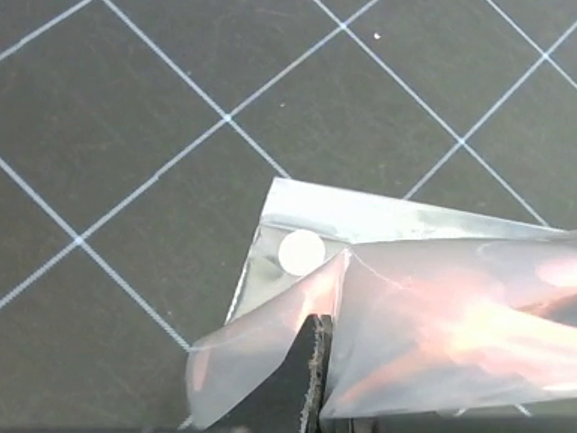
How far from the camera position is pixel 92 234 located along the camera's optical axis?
323mm

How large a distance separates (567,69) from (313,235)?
0.761 ft

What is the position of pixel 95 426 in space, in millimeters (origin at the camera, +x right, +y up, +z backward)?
(-95, -103, -292)

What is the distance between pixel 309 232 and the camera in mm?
341

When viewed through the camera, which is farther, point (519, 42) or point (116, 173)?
point (519, 42)

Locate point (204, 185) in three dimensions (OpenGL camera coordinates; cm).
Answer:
(-4.7, 1.7, -34.2)

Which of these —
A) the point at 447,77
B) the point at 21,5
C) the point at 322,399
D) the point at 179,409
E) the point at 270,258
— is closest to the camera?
the point at 322,399

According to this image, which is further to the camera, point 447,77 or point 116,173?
point 447,77

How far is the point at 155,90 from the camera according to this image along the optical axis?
356 millimetres

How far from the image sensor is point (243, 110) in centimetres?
36.1

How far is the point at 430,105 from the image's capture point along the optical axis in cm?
38.4

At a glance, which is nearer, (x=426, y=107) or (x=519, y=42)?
(x=426, y=107)

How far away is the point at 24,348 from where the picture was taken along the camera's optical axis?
299 mm

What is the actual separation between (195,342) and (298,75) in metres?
0.17

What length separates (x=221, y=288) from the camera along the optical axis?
1.062ft

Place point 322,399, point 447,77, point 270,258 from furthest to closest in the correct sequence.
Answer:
point 447,77
point 270,258
point 322,399

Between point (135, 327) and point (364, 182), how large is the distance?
6.13 inches

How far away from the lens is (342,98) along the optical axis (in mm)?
375

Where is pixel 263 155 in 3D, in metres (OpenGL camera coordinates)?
(-0.014, 0.036, -0.354)

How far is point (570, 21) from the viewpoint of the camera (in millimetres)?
429

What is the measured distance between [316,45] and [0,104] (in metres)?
0.19

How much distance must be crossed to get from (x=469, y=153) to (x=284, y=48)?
136 millimetres

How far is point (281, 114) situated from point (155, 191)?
8.9cm
